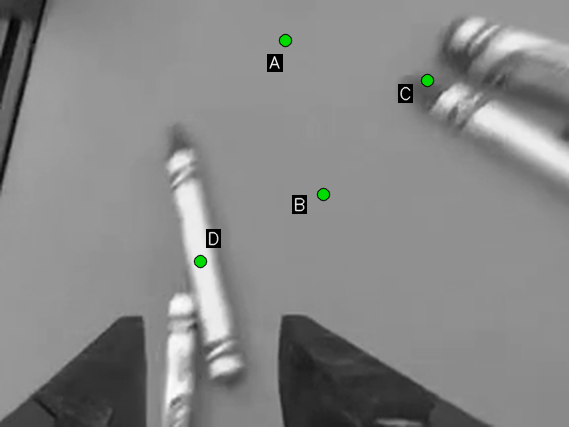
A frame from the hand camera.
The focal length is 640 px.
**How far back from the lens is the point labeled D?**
21.2 centimeters

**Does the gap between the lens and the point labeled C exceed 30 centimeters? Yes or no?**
no

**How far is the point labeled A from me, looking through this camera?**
24.2 centimeters

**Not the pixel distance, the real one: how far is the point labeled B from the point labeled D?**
4.6 centimeters

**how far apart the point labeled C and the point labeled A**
5.2 centimeters

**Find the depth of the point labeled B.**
22.1 centimeters

